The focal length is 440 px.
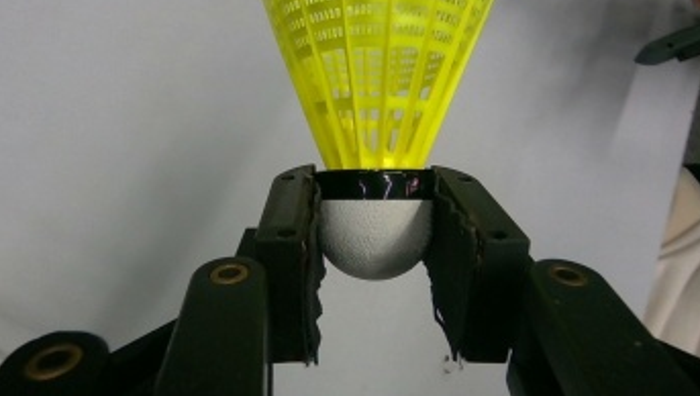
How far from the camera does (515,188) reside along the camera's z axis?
30.3 cm

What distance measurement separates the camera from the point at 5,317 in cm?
22.8

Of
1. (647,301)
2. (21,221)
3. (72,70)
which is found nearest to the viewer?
(21,221)

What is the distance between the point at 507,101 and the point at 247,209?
198 mm

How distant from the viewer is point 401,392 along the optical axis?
0.255m

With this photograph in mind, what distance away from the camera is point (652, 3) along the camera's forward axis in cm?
36.8

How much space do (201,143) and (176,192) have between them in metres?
0.034

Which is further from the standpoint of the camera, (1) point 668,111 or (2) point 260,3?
(1) point 668,111

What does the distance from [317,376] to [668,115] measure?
31.8 centimetres

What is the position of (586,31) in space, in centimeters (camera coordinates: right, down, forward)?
(18.4, -13.0, 34.9)

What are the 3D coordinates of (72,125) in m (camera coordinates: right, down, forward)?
(-0.170, -0.044, 0.261)

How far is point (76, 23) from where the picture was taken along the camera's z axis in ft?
0.916

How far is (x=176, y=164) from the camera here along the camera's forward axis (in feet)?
0.872

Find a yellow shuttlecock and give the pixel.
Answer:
(378, 99)

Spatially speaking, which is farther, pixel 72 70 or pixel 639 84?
pixel 639 84

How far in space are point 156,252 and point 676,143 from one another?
14.52 inches

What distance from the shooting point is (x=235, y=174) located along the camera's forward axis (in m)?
0.271

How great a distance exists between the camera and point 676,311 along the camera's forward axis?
1.089ft
